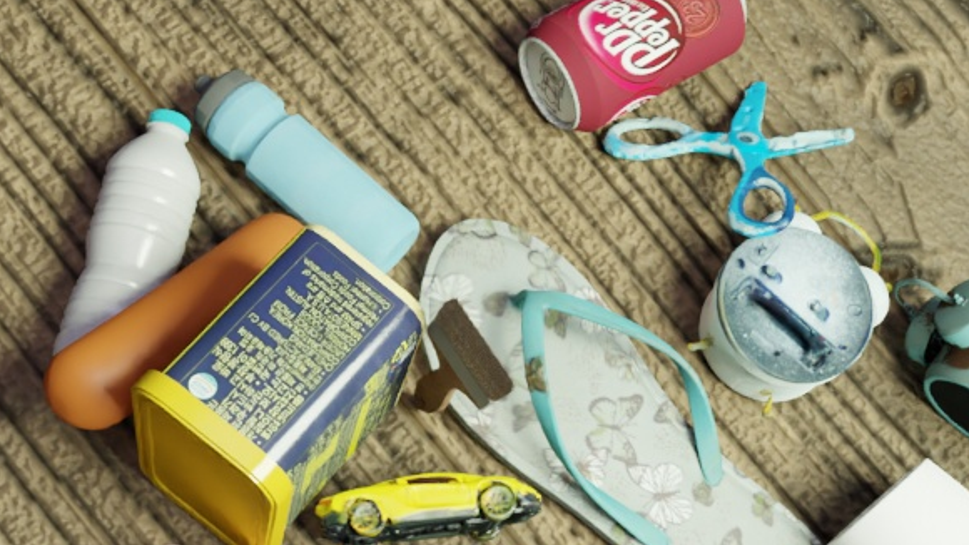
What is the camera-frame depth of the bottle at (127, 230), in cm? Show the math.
Edge pixels: (159, 108), (96, 328)
Actual size across the line of sight ≈ 10.8 cm
Size in pixels = √((159 - 96)² + (328 - 108)²) = 229 px
Focal length ≈ 1530 px
Depth = focal length · actual size / size in pixels = 1530 · 10.8 / 229 = 72.2 cm
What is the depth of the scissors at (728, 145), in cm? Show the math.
Edge pixels: (621, 121), (790, 224)
Actual size across the line of sight ≈ 10.3 cm
Size in pixels = √((790 - 621)² + (224 - 121)²) = 198 px
Depth = focal length · actual size / size in pixels = 1530 · 10.3 / 198 = 79.6 cm
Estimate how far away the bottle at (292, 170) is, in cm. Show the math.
Edge pixels: (203, 84), (403, 256)
Actual size across the line of sight ≈ 13.0 cm
Size in pixels = √((403 - 203)² + (256 - 84)²) = 264 px
Depth = focal length · actual size / size in pixels = 1530 · 13.0 / 264 = 75.3 cm
